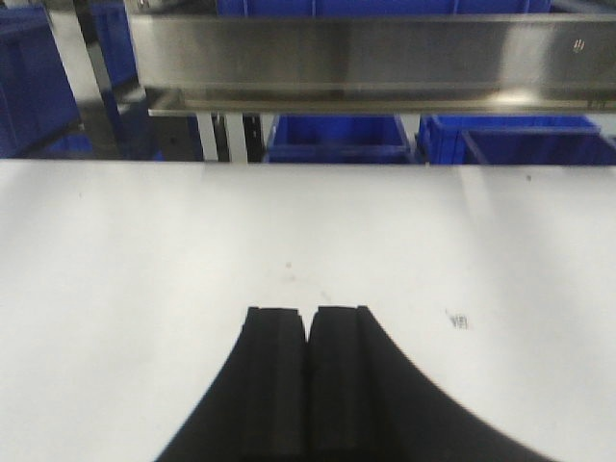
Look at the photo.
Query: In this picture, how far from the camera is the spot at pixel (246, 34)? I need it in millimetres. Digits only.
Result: 469
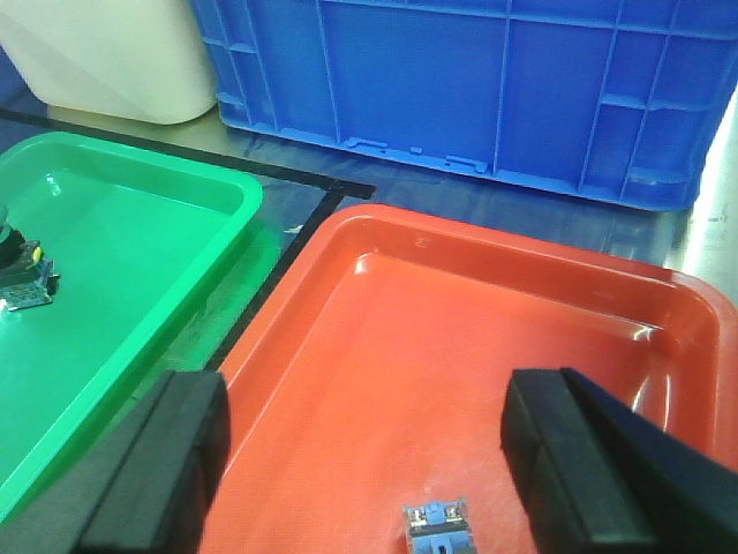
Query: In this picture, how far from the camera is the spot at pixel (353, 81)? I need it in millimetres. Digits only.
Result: 451
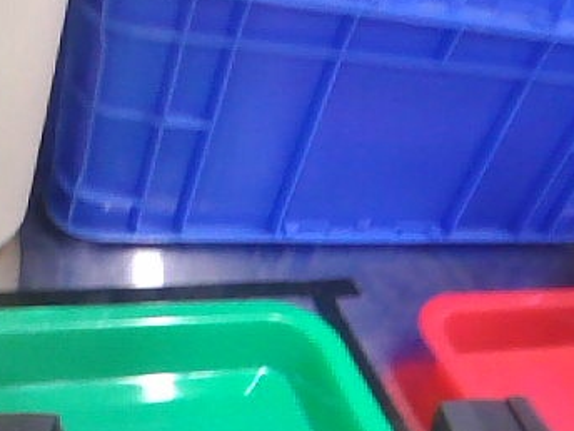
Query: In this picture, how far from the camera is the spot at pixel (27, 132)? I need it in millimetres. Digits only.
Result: 408
